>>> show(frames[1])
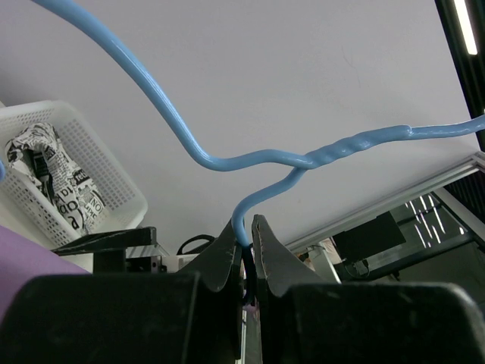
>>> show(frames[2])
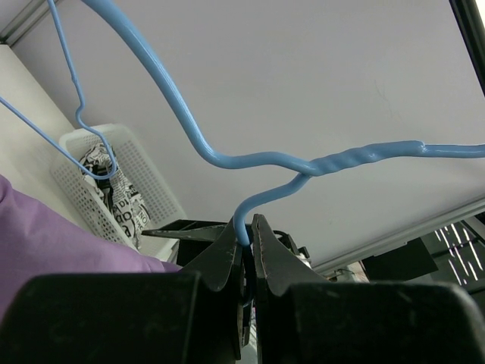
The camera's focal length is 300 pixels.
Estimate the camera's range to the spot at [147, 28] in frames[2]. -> Roughly 28.7 in
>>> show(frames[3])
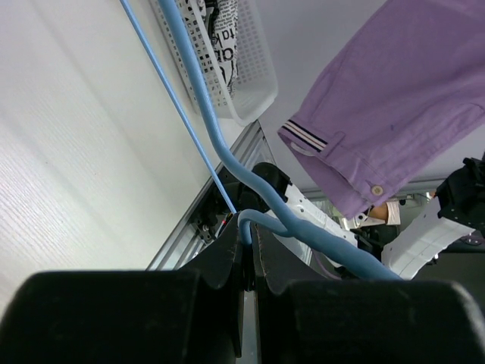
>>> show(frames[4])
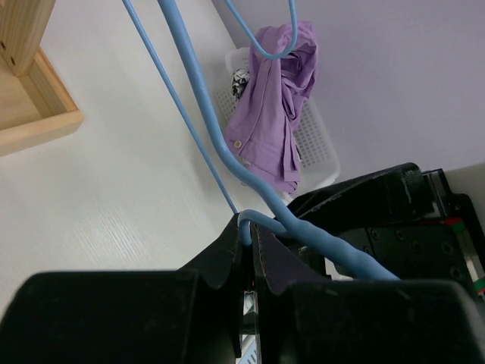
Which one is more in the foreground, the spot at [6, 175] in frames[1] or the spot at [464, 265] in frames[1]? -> The spot at [6, 175] in frames[1]
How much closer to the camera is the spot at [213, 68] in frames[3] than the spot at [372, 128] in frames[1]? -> 9.9 in
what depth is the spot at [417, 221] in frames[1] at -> Roughly 191.4 in
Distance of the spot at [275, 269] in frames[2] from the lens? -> Roughly 3.1 in
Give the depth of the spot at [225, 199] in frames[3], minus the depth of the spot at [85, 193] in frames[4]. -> 5.3 in
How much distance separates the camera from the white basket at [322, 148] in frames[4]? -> Roughly 30.7 in
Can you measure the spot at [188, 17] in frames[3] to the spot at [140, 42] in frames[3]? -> Roughly 3.5 in
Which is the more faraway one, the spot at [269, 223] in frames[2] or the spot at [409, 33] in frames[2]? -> The spot at [269, 223] in frames[2]
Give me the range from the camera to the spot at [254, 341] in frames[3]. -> Roughly 2.5 in
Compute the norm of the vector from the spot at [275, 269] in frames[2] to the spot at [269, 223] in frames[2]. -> Roughly 33.3 in
